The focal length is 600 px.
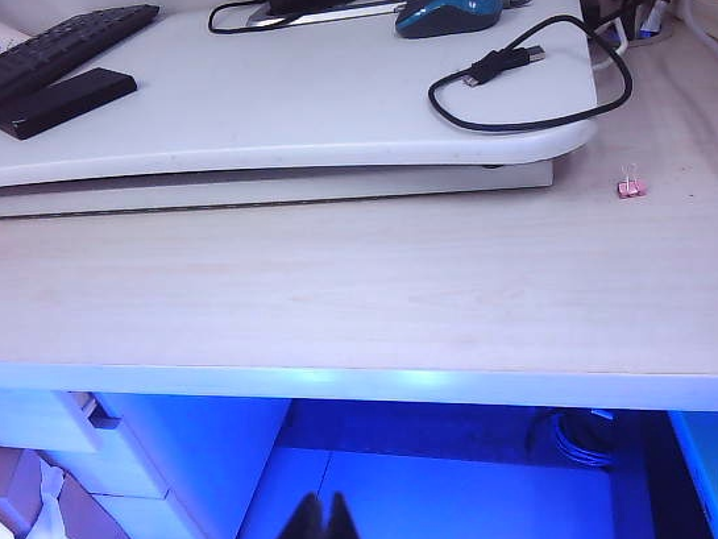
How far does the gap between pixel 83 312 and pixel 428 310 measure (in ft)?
0.767

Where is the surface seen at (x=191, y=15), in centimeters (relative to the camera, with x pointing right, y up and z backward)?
(-22.3, 33.9, -81.2)

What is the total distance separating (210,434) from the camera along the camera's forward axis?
1021mm

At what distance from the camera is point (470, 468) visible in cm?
108.3

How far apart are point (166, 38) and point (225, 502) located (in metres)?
0.764

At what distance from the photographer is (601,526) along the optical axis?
94.7 centimetres

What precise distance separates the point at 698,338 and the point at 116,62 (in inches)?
25.66

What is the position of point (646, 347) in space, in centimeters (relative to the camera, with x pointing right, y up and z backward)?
(13.9, -3.8, -28.5)

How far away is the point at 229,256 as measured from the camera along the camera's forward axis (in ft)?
1.400

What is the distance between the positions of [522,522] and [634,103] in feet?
2.455

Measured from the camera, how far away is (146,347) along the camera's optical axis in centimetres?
36.7

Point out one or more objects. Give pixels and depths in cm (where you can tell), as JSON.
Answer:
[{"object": "data cable", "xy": [535, 85]}, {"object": "drive", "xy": [65, 100], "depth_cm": 55.7}]

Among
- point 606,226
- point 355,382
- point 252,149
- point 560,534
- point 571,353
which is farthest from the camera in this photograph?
point 560,534

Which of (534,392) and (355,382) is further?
(355,382)

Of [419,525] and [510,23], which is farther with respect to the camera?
[419,525]

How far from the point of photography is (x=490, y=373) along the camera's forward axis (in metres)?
0.294

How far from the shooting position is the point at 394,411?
1.220 m

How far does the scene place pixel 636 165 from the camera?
1.345 ft
